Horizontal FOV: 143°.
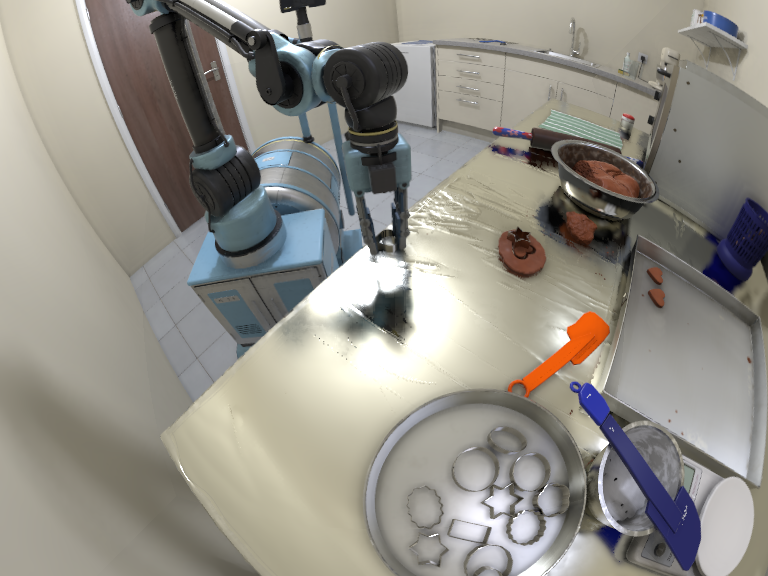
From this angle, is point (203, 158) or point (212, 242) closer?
point (203, 158)

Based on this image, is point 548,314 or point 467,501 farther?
point 548,314

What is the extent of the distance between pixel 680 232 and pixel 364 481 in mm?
826

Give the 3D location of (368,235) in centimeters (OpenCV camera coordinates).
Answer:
(-2.3, -7.9, 45.8)

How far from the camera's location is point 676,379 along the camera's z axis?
0.287 meters

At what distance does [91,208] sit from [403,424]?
7.379 ft

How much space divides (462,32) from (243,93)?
83.36 inches

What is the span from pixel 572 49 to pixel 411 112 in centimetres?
164.9

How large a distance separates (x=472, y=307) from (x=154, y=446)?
748 millimetres

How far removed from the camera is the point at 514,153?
28.07 inches

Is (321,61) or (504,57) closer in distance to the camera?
(321,61)

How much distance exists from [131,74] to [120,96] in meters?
0.154

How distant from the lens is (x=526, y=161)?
682mm

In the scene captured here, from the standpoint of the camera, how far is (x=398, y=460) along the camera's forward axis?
0.948 ft

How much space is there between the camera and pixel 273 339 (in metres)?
0.407

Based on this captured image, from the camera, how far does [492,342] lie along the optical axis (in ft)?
1.229

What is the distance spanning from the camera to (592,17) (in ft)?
4.476

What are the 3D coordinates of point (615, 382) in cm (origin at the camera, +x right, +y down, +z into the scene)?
(30.2, 12.3, 30.9)

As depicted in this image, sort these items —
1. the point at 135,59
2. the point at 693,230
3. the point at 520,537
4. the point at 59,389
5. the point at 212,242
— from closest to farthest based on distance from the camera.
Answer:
the point at 520,537 → the point at 59,389 → the point at 693,230 → the point at 212,242 → the point at 135,59

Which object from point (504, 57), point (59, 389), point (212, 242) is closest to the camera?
point (59, 389)

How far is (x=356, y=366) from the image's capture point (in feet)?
1.219

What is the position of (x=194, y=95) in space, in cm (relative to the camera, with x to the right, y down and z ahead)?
(-37.8, -38.4, 44.8)

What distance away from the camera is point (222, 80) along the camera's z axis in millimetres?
1628
